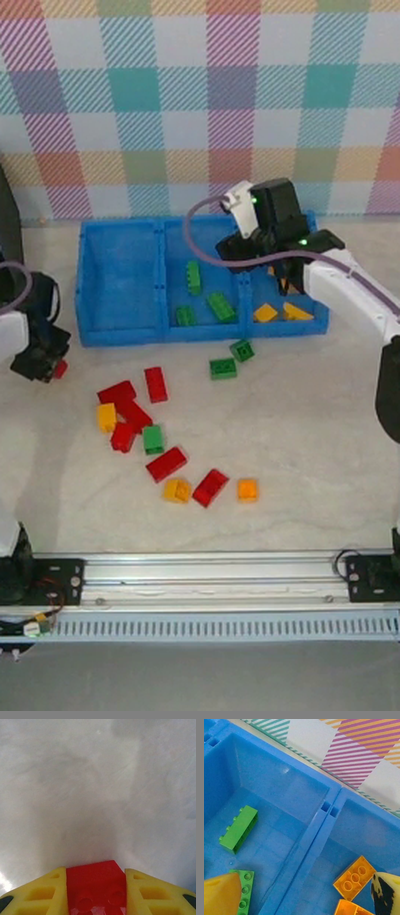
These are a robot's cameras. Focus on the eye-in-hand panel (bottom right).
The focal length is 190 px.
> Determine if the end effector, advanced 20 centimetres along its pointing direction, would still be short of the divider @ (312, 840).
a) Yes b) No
b)
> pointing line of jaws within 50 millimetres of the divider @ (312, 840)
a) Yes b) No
a)
